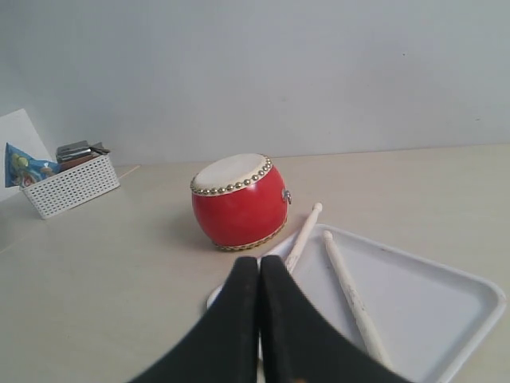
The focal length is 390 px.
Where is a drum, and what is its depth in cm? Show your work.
Location: (239, 203)
Endpoints: (198, 223), (283, 180)
Size in the image = √((283 − 198)² + (223 − 180)²) = 95 px
True size ≈ 13.5 cm
Depth = focal length × true size ÷ size in the image = 390 × 13.5 ÷ 95 = 55.4 cm
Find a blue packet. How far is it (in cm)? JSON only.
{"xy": [20, 166], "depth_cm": 94.7}
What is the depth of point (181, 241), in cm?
64.3
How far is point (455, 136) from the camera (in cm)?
64.8
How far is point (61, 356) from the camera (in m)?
0.469
